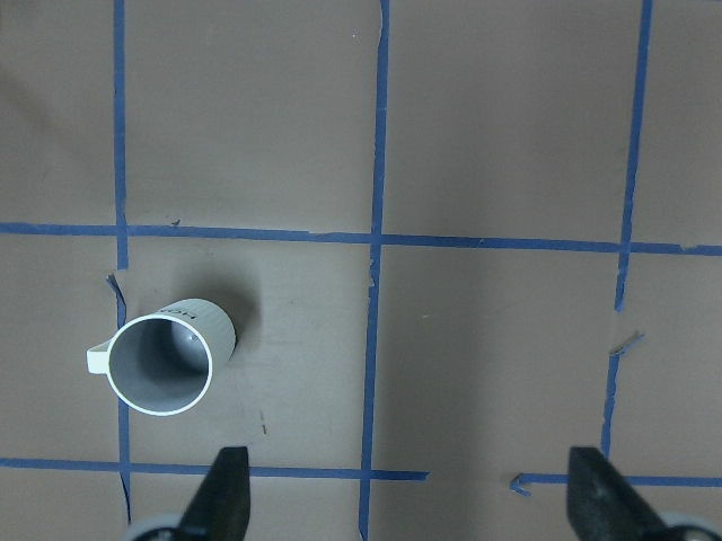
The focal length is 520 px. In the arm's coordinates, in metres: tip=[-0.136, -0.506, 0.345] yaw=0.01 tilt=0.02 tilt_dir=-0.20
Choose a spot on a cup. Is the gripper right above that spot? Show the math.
Cup: at (159, 360)
Where the gripper would land: (371, 292)
Offset right in the picture ≈ -0.203 m
Offset up in the picture ≈ -0.060 m
Picture right, in the arm's axes = (cos(yaw), sin(yaw)) = (cos(0.01), sin(0.01)) = (1.000, 0.010)
Picture up, in the arm's axes = (-sin(yaw), cos(yaw)) = (-0.010, 1.000)
Move = offset right · picture right + offset up · picture up = -0.203 · (1.000, 0.010) + (-0.060) · (-0.010, 1.000) = (-0.202, -0.062) m
Goal = tip + move = (-0.136, -0.506) + (-0.202, -0.062) = (-0.338, -0.568) m
Length of the move = √((-0.202)² + (-0.062)²) = 0.211 m
Lined up (within 0.02 m)? 0.211 ≥ 0.02, so no
